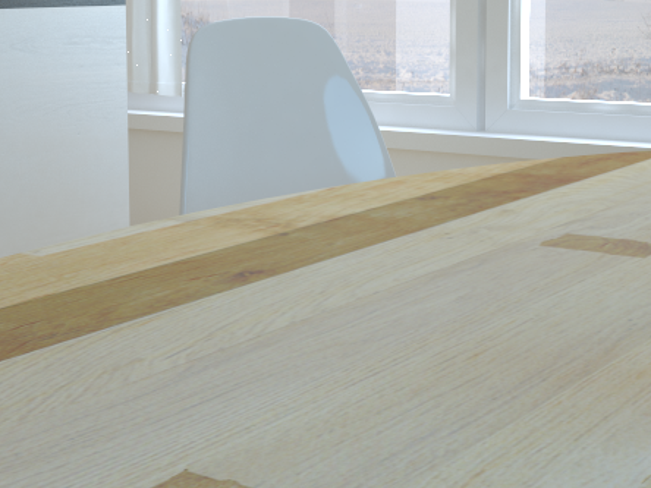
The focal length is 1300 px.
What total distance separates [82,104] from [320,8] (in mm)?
1297

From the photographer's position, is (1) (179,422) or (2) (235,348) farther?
(2) (235,348)

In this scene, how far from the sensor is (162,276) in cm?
99

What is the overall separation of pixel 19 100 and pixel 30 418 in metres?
2.00

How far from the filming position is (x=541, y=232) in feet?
3.87

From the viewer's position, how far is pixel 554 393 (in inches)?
28.6

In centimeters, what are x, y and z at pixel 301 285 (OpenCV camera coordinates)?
(-2, 3, 97)

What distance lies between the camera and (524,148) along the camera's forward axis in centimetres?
343

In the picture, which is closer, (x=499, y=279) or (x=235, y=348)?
(x=235, y=348)

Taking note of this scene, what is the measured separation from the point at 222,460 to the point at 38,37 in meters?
2.12

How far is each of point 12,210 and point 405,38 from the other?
1.51 meters

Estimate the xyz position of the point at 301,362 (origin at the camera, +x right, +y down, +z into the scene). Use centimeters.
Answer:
(-1, 7, 77)

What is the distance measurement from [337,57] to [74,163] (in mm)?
907

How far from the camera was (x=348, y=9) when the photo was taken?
12.5ft

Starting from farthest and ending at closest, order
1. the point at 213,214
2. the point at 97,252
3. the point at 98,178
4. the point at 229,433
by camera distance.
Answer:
the point at 98,178 > the point at 213,214 > the point at 97,252 > the point at 229,433

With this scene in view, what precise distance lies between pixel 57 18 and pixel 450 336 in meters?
1.98

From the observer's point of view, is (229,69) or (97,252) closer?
(97,252)

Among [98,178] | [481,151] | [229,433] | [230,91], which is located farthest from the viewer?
[481,151]

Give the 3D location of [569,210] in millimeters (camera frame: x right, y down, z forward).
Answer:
(234, -34, 1294)

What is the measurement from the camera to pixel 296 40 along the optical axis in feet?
6.52

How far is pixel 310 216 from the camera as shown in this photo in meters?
1.25

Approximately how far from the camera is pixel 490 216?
1259 millimetres

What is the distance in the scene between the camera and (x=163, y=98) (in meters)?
4.19
